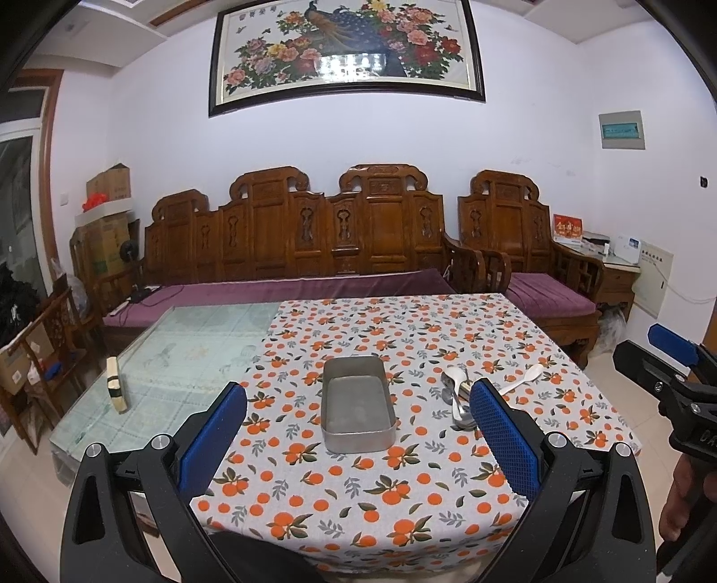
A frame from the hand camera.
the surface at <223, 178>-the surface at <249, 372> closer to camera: the surface at <249, 372>
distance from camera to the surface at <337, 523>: 292 mm
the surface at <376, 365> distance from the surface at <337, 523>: 342 mm
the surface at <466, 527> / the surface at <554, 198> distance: 2020 mm
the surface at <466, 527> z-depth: 264 mm
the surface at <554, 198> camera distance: 1472 mm
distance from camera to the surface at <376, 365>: 580 mm
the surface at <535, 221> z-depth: 1511 mm
